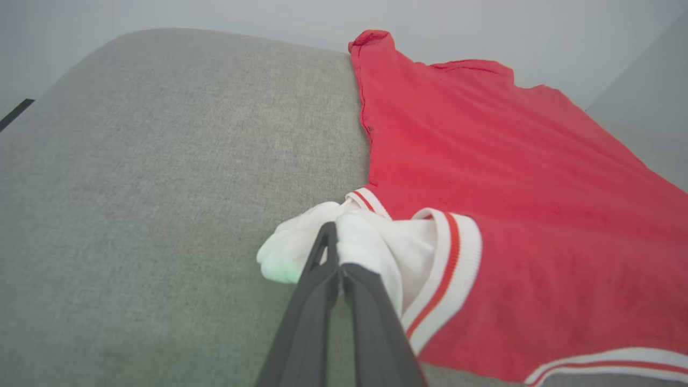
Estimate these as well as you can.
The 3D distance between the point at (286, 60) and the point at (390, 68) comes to 11.7 cm.
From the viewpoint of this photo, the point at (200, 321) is 13.7 cm away.
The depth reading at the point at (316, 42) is 51.8 cm.
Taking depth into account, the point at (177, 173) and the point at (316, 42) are 43.9 cm apart.
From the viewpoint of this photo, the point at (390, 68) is 29.4 cm away.
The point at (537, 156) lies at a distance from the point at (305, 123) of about 20.3 cm.
